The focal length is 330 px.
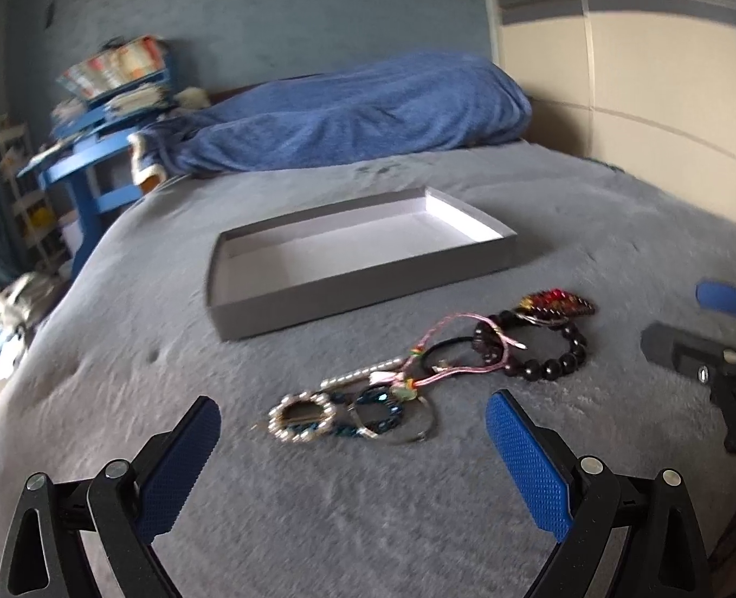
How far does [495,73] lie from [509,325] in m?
1.172

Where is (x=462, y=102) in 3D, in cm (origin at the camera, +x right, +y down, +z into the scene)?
(31.8, -65.3, 93.9)

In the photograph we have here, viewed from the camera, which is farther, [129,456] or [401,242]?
[401,242]

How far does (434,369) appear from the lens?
0.213m

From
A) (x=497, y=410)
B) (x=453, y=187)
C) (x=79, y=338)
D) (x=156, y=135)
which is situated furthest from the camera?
(x=156, y=135)

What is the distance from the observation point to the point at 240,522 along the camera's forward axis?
0.434 feet

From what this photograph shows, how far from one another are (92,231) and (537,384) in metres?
2.088

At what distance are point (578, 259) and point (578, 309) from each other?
11.3cm

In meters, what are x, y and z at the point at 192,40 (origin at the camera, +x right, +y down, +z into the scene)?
(-0.922, -1.402, 1.201)

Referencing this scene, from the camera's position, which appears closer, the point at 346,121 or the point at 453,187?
the point at 453,187

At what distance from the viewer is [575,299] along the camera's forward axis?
26.0 cm

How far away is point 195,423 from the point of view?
3.49 inches

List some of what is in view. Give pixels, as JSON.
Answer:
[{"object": "thin metal hoop", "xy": [419, 429]}, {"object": "pink cord", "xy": [454, 348]}]

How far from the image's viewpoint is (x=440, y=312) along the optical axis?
271 millimetres

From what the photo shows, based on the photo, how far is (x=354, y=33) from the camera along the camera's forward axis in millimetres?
1420

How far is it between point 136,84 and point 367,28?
4.164 ft

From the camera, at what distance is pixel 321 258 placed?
370 millimetres

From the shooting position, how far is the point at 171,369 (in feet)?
0.778
